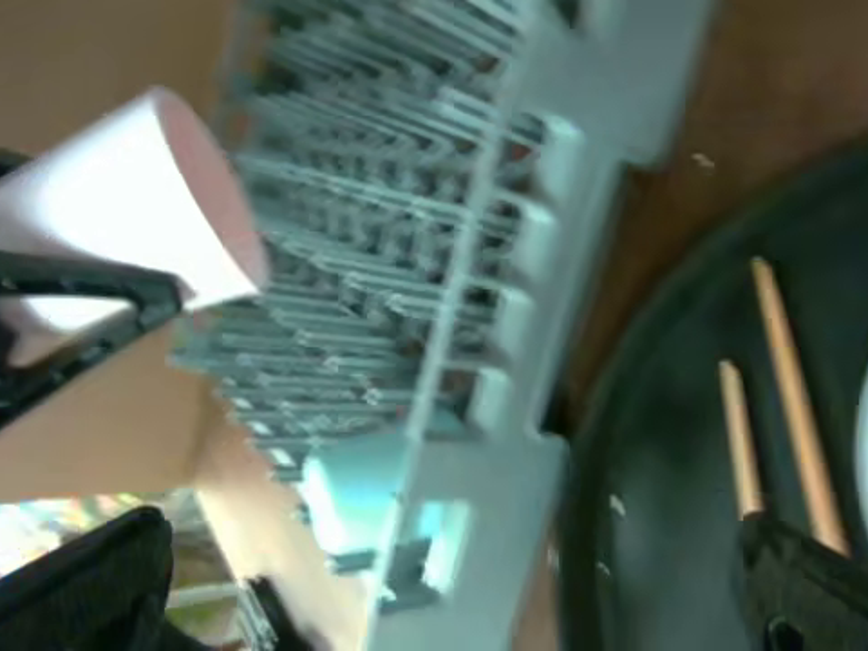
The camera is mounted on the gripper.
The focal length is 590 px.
Cam view up-or-down from the gripper axis for the black tray located at column 861, row 223 - up
required lateral move for the black tray located at column 861, row 223 - right
tool tip to the black tray located at column 861, row 223 along axis - 5.8 inches
